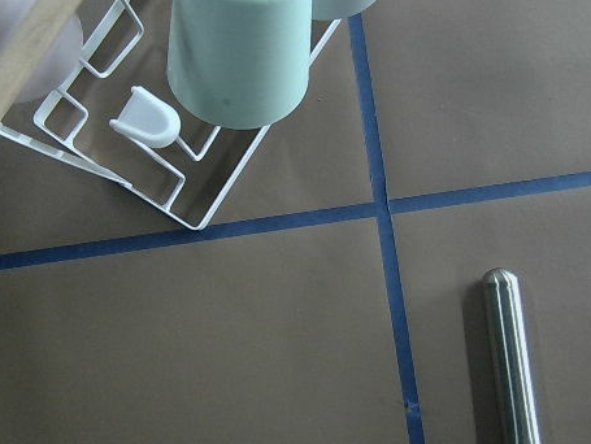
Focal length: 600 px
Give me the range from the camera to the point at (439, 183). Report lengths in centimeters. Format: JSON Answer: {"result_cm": 40.0}
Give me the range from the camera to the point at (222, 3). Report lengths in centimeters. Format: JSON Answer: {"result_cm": 25.1}
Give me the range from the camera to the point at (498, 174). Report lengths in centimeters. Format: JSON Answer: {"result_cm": 39.9}
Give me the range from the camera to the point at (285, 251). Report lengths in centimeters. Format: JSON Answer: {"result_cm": 40.0}
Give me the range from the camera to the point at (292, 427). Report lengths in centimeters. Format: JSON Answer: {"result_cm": 39.3}
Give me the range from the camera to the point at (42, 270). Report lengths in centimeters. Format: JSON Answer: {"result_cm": 40.4}
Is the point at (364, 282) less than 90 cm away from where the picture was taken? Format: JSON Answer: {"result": true}
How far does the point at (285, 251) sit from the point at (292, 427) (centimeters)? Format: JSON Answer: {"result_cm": 11.5}
